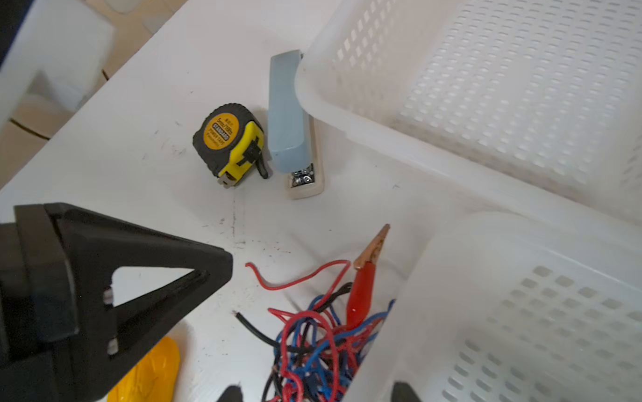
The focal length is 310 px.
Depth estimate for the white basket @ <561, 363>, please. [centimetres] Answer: 19.9 centimeters from the camera.
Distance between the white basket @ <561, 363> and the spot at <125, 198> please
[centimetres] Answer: About 43.1 centimeters.
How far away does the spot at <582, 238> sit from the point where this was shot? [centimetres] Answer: About 15.5 centimeters from the camera.
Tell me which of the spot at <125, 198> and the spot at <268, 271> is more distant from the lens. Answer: The spot at <125, 198> is farther.
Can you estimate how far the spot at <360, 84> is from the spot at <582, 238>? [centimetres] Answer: They're about 19.7 centimeters apart.
